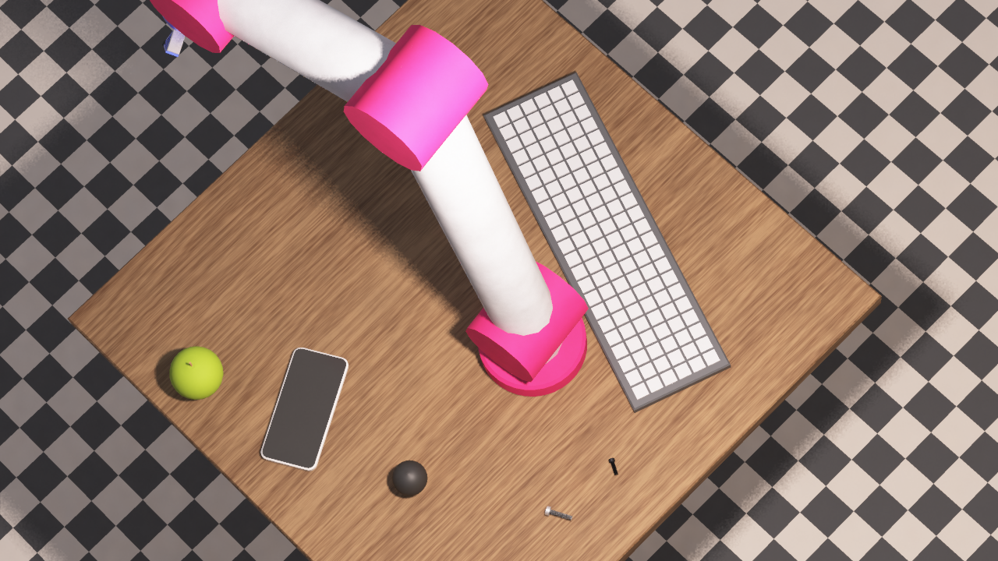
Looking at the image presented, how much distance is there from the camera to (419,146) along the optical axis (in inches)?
107.31

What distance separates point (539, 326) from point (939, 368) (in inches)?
42.03

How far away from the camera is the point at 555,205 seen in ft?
11.153

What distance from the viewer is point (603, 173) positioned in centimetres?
341.1

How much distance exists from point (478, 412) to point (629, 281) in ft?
0.804

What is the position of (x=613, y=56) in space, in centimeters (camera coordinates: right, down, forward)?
(17.9, -35.1, 430.1)

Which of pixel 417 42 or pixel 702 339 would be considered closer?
pixel 417 42

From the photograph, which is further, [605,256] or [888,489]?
[888,489]

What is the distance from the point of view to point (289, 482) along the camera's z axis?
10.920 ft

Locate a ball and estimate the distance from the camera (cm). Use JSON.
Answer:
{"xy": [409, 478], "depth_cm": 327.3}

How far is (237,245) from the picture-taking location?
3.438 meters

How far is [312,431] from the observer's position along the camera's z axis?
3.339 metres

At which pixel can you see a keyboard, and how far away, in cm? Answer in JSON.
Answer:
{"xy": [606, 242], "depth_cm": 338.0}

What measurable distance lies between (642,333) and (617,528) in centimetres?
24.2

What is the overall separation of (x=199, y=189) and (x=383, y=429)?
3.461ft

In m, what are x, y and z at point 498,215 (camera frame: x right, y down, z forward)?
(0.000, -0.070, 2.969)

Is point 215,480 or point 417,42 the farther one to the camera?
point 215,480

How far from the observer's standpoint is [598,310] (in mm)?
3348

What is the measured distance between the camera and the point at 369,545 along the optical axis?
3.293 meters
